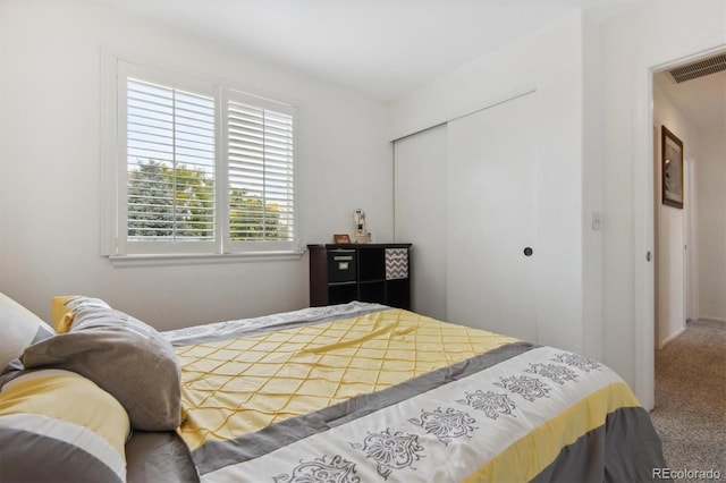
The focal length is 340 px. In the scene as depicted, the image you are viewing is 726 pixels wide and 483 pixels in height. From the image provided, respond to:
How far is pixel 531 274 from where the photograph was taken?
2.50 meters

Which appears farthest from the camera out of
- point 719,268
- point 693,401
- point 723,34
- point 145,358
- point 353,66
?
point 719,268

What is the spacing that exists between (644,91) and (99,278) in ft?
12.0

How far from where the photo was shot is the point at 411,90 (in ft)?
11.2

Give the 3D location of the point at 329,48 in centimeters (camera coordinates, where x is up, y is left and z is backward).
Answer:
(151, 26, -267)

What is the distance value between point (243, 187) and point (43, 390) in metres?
2.25

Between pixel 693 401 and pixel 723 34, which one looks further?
pixel 693 401

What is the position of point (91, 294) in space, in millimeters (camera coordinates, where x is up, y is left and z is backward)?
(-332, 1710, -2150)

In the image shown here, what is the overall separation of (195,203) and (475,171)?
7.32 feet

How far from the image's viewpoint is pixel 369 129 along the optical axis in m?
3.56

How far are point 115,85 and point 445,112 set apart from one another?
2.51 metres

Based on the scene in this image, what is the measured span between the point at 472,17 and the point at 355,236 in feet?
6.54

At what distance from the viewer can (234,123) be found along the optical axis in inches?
107

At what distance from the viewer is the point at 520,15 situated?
7.45 feet

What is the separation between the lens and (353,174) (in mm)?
3424

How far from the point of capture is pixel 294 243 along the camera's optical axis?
3021 millimetres

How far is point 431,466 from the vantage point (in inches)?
28.0

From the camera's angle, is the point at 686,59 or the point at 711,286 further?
the point at 711,286

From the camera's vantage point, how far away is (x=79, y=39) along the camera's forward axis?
2113 millimetres

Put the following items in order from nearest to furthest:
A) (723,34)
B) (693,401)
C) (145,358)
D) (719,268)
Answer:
(145,358) → (723,34) → (693,401) → (719,268)

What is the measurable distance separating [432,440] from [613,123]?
247cm

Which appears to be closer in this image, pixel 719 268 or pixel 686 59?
pixel 686 59

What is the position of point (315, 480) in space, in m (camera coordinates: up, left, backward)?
(-0.47, 0.09, -0.67)
